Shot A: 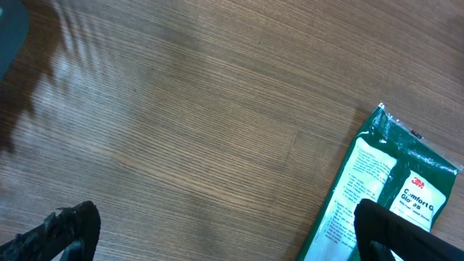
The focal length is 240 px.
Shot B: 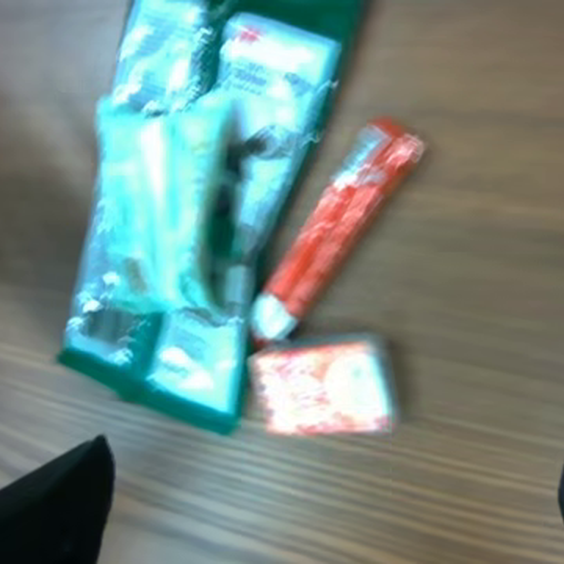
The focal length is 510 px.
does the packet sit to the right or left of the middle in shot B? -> Right
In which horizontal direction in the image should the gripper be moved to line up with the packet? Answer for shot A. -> Right
